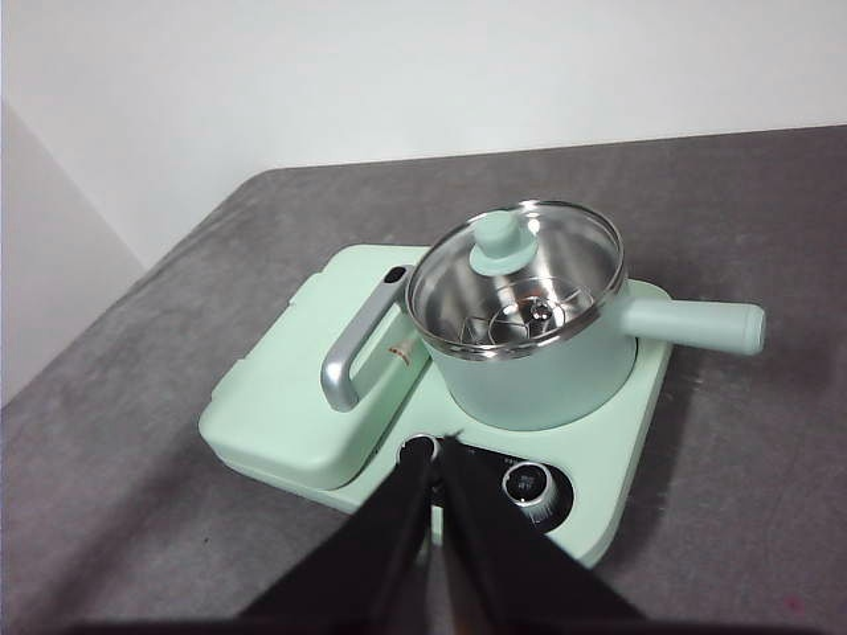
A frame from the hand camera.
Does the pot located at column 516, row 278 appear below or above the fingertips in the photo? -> above
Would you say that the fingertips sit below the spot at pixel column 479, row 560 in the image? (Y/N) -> N
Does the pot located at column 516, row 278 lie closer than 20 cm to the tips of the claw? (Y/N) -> N
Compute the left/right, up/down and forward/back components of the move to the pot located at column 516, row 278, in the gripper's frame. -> 5.8 cm to the right, 5.5 cm down, 29.5 cm forward
